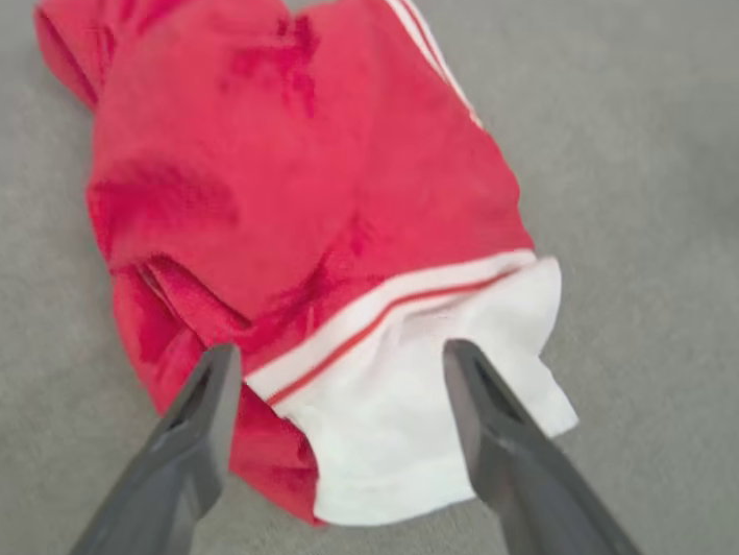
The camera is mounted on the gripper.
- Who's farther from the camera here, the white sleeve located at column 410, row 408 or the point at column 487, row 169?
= point at column 487, row 169
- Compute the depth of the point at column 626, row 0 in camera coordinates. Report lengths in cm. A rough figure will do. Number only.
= 40
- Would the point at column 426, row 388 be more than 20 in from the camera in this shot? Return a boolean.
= False
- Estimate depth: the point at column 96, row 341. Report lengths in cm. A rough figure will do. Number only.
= 21
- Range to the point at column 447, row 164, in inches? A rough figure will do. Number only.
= 9
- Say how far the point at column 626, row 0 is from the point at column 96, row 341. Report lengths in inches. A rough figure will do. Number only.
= 17
